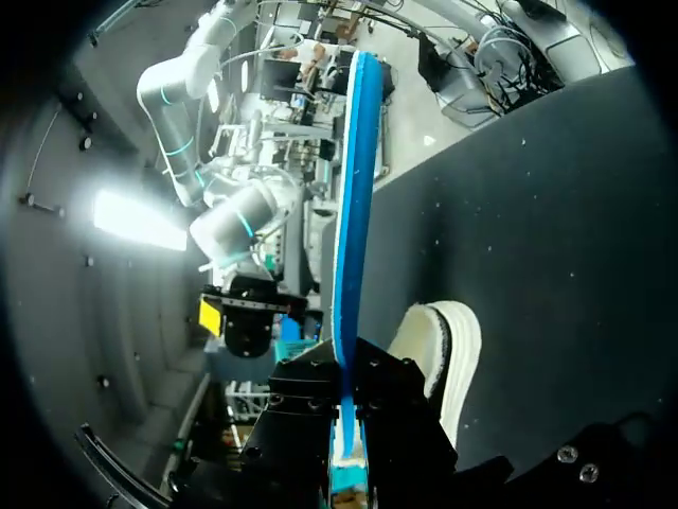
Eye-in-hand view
Query: Find the distance between the insole @ (351, 211) and the camera.
Result: 7.0 centimetres
Query: If you stretched a string from the insole @ (351, 211) straight to the spot at (241, 404), how long would it be?
Result: 460.8 centimetres
Query: What distance separates the spot at (355, 352) from the camera?
Result: 9.2 centimetres
Query: From where this photo was taken, how far away is the shoe @ (445, 351)?
Result: 16.0 centimetres
Query: Say whether the spot at (290, 326) sits closer to the lens than the spot at (463, 108) does. (yes/no)
Result: no
Query: What depth would a depth sensor at the camera report for the spot at (363, 298)?
Result: 42.6 centimetres
Query: What's nearer the camera in this picture, the spot at (241, 404) or the spot at (466, 316)?
Result: the spot at (466, 316)
Query: How far away from the viewer does the spot at (407, 280) sit?
Result: 29.6 centimetres
